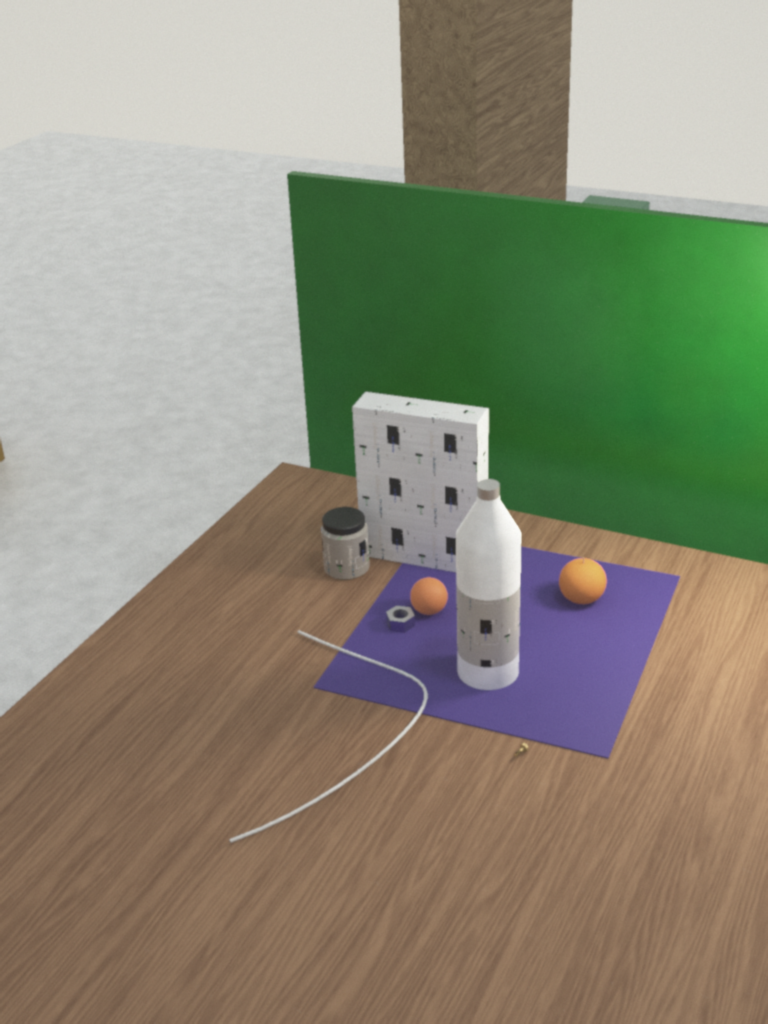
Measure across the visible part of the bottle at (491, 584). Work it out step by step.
Physical span ≈ 8.6 cm
Endpoints: (456, 584), (519, 584)
Apparent span = 519 - 456 = 63 px
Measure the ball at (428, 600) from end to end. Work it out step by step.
Physical span ≈ 5.5 cm
Endpoints: (428, 578), (428, 614)
Apparent span = 614 - 578 = 36 px
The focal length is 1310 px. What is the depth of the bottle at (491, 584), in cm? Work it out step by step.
Distance = focal length × physical span / apparent span = 1310 × 8.6 / 63 = 178.8 cm
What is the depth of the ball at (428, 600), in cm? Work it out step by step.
Distance = focal length × physical span / apparent span = 1310 × 5.5 / 36 = 200.1 cm
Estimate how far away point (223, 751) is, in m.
1.771
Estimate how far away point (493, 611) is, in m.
1.785
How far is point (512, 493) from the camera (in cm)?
240.4
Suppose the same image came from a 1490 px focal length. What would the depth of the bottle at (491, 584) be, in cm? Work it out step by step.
Distance = focal length × physical span / apparent span = 1490 × 8.6 / 63 = 203.4 cm
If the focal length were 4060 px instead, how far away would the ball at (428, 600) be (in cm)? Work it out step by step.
Distance = focal length × physical span / apparent span = 4060 × 5.5 / 36 = 620.3 cm
